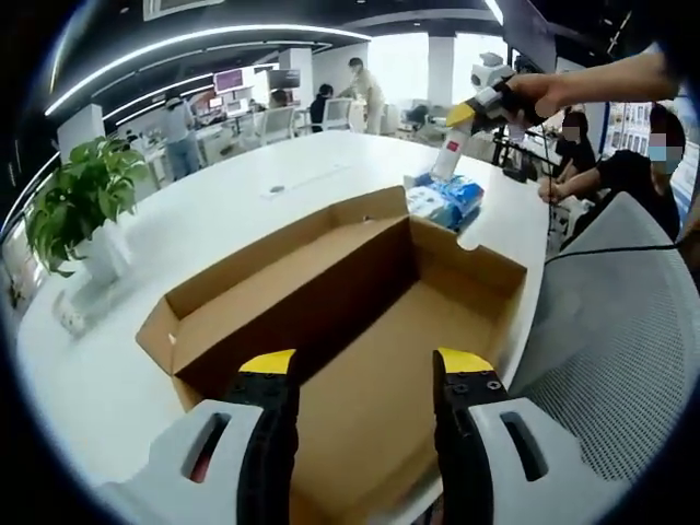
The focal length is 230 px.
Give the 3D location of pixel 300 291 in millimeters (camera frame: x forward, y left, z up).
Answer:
(186, 49, -30)

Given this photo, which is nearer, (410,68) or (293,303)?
(293,303)

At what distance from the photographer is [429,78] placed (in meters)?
3.74

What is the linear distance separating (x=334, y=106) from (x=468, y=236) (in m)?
3.17

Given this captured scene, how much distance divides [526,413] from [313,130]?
3629 millimetres

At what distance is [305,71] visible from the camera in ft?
15.25

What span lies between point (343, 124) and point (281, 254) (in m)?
3.31

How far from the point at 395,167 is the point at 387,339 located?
552mm

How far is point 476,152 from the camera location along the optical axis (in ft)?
7.06

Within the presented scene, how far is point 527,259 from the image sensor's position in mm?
335

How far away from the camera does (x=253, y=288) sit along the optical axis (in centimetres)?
23.3

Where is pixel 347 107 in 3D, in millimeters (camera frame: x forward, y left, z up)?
(2895, 181, 2133)

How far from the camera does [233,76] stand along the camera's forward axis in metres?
2.17

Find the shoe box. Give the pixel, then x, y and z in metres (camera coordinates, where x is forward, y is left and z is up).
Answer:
[361, 317], at (0.261, -0.002, -0.073)

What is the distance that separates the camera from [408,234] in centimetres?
27.5

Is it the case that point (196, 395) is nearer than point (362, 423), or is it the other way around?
point (196, 395)

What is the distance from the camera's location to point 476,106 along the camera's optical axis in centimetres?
23.6

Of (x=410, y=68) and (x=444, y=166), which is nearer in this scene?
(x=444, y=166)
